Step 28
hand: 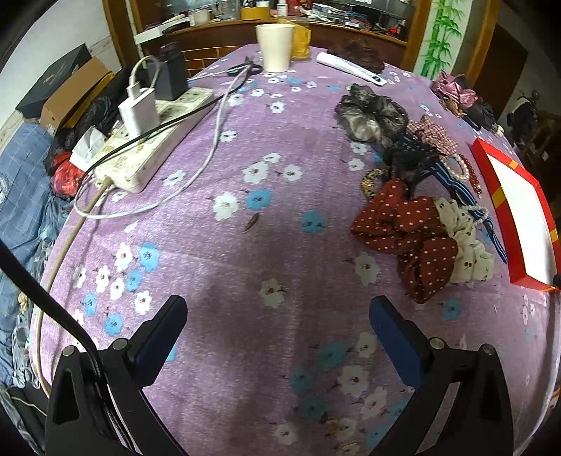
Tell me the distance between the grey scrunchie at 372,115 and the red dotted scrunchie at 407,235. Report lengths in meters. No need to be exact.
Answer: 0.16 m
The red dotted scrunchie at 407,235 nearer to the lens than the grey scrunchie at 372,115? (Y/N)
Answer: Y
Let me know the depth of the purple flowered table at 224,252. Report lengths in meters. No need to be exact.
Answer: 0.17 m
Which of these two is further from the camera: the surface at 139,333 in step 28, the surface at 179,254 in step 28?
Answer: The surface at 179,254 in step 28
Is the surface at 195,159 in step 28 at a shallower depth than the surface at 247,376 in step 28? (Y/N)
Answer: N
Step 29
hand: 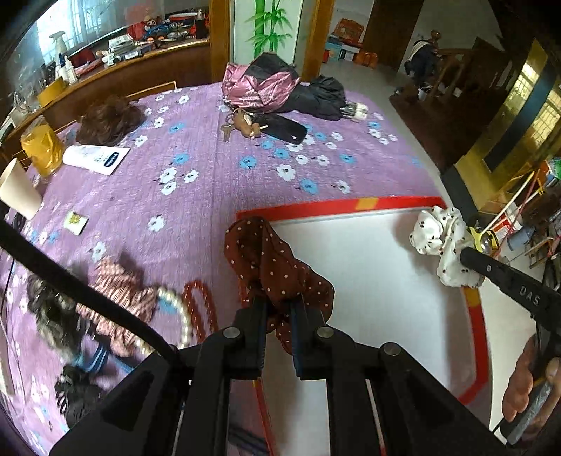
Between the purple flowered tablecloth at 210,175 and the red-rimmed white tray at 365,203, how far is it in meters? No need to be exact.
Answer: 0.18 m
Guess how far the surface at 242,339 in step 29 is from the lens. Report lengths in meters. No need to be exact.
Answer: 0.07 m
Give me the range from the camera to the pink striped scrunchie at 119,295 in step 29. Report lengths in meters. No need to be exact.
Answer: 0.14 m
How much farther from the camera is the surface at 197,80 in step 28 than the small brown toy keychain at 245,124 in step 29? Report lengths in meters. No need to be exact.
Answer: 0.04 m
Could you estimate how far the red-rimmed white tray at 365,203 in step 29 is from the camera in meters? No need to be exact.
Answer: 0.22 m
